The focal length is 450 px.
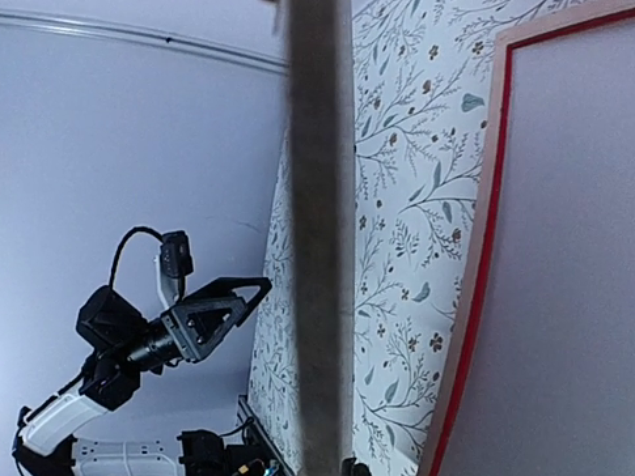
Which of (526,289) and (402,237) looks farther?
(402,237)

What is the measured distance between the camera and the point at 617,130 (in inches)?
8.95

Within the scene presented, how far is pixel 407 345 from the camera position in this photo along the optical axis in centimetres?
40.6

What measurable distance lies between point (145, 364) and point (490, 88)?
1.630 ft

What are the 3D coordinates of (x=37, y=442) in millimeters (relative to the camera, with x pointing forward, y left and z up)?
(541, 432, -308)

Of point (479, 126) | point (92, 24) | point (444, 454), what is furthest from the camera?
point (92, 24)

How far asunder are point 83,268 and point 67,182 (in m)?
0.175

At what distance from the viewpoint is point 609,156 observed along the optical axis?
0.760ft

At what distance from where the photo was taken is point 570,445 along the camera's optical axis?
22.4cm

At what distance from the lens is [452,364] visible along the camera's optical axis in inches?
13.00

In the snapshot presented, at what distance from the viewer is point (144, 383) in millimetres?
864

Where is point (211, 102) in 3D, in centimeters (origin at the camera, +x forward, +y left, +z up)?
(89.1, 22.2, 28.4)

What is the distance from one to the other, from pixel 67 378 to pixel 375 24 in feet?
2.838

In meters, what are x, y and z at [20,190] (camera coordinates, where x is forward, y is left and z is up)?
(0.749, 0.589, 0.099)

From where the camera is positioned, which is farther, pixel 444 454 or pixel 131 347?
pixel 131 347

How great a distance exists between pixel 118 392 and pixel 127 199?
435 mm

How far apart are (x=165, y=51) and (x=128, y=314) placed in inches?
23.54

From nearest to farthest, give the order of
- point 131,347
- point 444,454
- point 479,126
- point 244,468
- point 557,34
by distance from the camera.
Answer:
point 557,34 < point 444,454 < point 479,126 < point 131,347 < point 244,468

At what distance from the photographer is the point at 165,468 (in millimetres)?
644

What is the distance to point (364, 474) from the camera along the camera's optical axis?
8.4cm

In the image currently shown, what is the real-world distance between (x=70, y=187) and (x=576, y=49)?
33.70 inches

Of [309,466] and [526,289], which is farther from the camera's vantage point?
[526,289]

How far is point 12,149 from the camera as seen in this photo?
0.738 metres
